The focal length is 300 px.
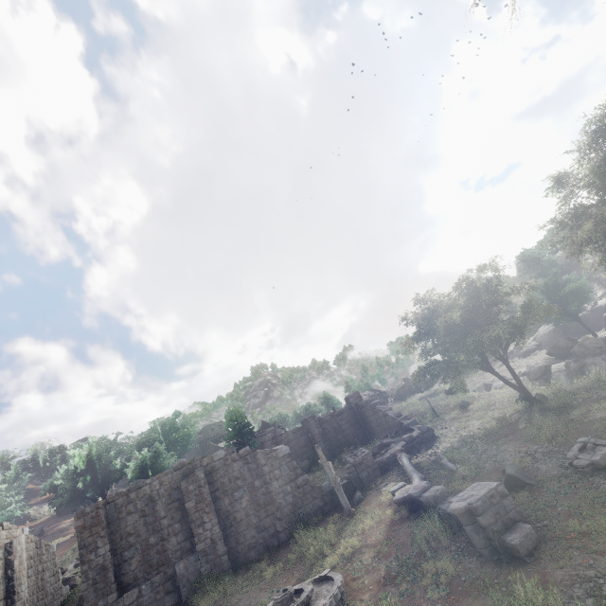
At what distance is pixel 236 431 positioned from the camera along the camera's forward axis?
4216cm

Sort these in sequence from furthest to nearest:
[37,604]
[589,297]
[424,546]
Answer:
[589,297] > [37,604] > [424,546]

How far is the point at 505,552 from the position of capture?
28.1 ft

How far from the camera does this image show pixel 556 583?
23.0 ft

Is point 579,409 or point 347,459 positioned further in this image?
point 347,459

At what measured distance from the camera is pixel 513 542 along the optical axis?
8.32m

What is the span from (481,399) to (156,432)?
2078 inches

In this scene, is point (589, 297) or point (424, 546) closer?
point (424, 546)

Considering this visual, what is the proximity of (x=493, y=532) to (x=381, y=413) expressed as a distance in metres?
15.8

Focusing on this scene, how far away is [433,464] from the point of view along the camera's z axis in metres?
16.5

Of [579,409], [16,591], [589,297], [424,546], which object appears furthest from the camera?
[589,297]

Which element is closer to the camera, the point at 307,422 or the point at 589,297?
the point at 307,422

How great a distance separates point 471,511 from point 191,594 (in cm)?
1345

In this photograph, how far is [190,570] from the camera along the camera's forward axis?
49.0 ft

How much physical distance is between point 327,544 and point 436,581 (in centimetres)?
597

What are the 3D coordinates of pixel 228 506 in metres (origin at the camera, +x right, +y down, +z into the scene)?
(-4.09, 11.18, 16.67)

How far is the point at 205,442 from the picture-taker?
74812mm

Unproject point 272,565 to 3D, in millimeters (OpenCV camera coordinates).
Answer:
(-1473, 12574, 14500)

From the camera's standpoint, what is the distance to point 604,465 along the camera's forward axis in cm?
1012

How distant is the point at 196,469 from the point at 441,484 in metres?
12.9

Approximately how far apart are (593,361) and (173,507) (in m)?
51.4

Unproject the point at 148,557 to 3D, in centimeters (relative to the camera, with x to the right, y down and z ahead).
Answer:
(-776, 1275, 1520)

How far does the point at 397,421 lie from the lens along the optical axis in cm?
2241
